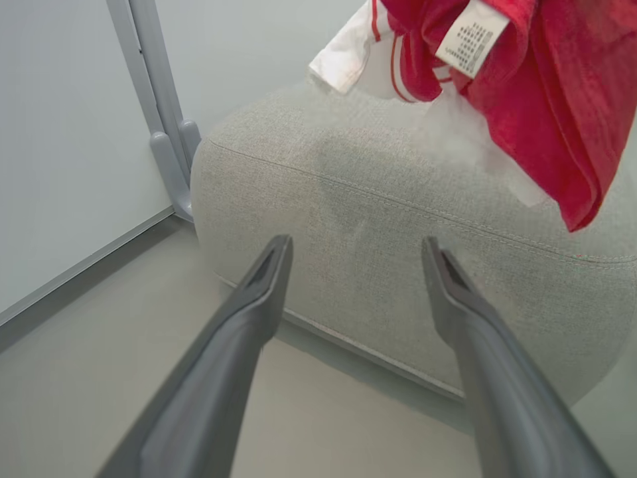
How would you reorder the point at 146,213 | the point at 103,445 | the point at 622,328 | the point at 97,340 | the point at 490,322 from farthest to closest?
the point at 146,213
the point at 97,340
the point at 103,445
the point at 622,328
the point at 490,322

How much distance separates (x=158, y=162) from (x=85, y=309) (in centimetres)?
30.4

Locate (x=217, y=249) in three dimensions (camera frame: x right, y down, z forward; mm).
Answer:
(-143, 14, 477)

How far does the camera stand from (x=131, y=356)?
55.4cm

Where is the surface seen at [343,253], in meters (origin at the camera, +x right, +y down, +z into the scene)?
(0.028, 0.015, 0.350)

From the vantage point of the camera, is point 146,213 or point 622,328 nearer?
point 622,328

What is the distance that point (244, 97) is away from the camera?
802mm

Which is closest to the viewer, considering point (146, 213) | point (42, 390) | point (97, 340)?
point (42, 390)

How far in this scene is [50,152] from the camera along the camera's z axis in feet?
1.667

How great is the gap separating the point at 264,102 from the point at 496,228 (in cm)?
34.8

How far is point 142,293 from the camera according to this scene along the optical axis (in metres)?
0.650

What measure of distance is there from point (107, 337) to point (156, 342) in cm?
8.7

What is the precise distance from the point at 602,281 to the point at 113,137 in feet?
2.341

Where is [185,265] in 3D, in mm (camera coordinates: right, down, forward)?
(-274, 55, 701)

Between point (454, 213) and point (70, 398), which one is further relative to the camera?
point (70, 398)

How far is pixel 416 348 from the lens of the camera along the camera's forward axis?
37.3cm

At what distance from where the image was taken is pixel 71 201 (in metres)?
0.559

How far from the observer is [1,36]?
40.9 centimetres

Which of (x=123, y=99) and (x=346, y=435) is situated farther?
(x=123, y=99)

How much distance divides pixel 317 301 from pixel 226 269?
161 millimetres

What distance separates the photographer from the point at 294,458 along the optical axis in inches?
17.46

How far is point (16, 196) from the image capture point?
1.613 ft

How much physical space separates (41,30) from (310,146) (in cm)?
41.3
